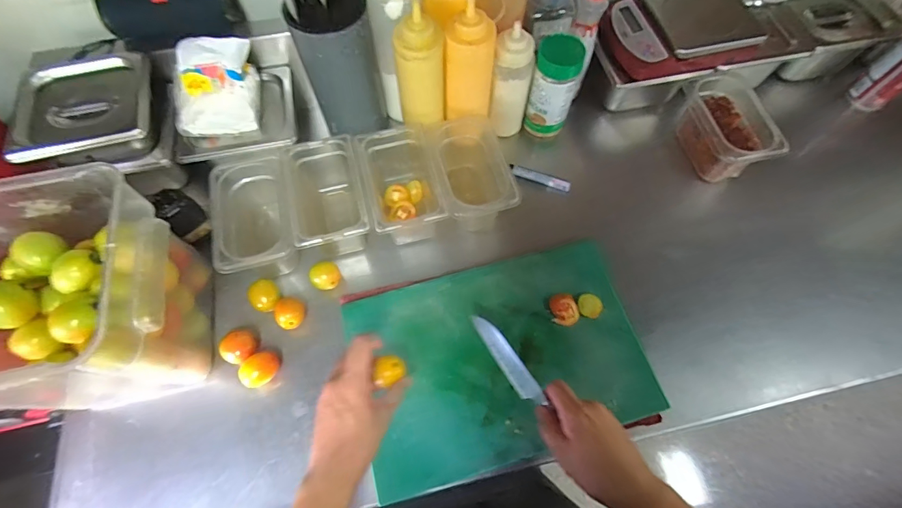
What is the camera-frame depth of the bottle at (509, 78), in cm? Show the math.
Edge pixels: (519, 20), (507, 137)
Real size across the view ≈ 18.7 cm
Size in the image = √((519 - 507)² + (137 - 20)²) = 118 px
Focal length ≈ 410 px
Distance = focal length × real size / size in the image = 410 × 18.7 / 118 = 65.0 cm
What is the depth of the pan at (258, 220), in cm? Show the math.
Edge pixels: (261, 151), (261, 271)
Real size across the view ≈ 18.1 cm
Size in the image = 271 - 151 = 120 px
Distance = focal length × real size / size in the image = 410 × 18.1 / 120 = 61.8 cm
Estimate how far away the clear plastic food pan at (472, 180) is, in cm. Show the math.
Edge pixels: (445, 121), (491, 229)
Real size across the view ≈ 18.5 cm
Size in the image = √((491 - 445)² + (229 - 121)²) = 117 px
Distance = focal length × real size / size in the image = 410 × 18.5 / 117 = 64.8 cm
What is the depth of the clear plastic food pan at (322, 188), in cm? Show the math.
Edge pixels: (318, 140), (336, 255)
Real size across the view ≈ 17.9 cm
Size in the image = √((336 - 318)² + (255 - 140)²) = 116 px
Distance = focal length × real size / size in the image = 410 × 17.9 / 116 = 63.3 cm
